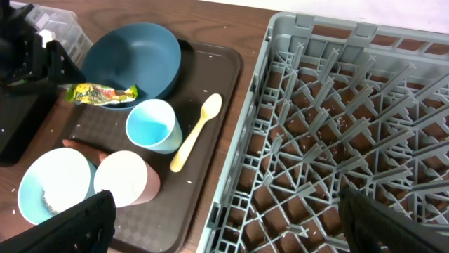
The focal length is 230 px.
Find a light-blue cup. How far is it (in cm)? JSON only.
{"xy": [153, 129], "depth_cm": 38.6}
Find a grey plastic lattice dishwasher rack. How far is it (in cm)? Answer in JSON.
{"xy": [342, 125], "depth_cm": 39.0}
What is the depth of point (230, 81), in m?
0.449
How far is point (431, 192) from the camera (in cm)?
31.2
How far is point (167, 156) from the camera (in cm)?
40.4
